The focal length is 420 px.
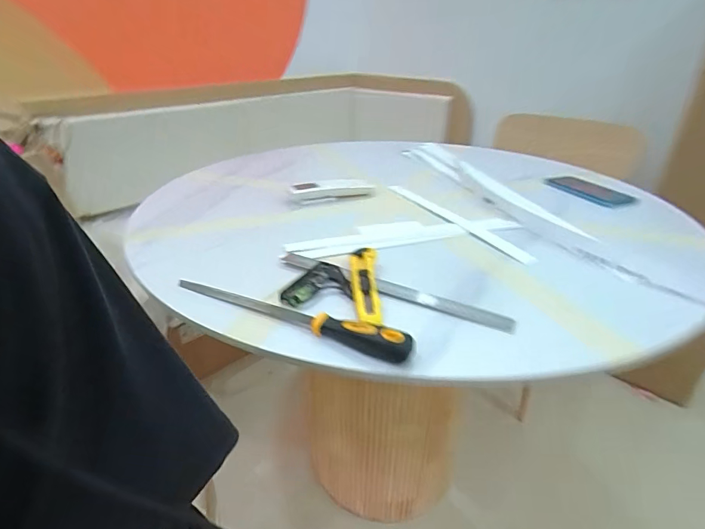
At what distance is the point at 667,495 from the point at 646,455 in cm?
9.8

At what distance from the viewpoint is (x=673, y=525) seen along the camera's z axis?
1.137 metres

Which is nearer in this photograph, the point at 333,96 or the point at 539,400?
the point at 539,400

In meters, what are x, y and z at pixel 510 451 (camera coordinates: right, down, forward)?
(0.501, 0.596, 1.379)

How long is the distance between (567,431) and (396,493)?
675 millimetres

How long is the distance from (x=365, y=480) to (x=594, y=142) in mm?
1132

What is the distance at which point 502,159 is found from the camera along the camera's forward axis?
109.0cm

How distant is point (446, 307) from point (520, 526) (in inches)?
44.39

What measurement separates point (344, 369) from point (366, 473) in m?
0.659

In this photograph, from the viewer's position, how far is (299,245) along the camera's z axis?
0.635 meters

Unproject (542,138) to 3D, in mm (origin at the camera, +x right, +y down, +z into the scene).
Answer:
(587, -390, 1339)

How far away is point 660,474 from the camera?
1.191 m

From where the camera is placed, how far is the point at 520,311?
1.628ft

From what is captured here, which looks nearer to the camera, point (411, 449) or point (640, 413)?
point (411, 449)

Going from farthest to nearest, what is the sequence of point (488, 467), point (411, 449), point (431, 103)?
point (431, 103) > point (488, 467) > point (411, 449)

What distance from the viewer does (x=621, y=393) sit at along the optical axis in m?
1.341

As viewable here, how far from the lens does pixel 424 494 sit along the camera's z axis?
3.123 feet

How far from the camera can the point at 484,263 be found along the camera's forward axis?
0.592 metres

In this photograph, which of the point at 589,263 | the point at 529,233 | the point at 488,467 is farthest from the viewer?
the point at 488,467

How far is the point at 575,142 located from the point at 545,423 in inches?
34.40

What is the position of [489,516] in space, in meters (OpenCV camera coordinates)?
(0.414, 0.768, 1.311)

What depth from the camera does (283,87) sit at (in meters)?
2.068
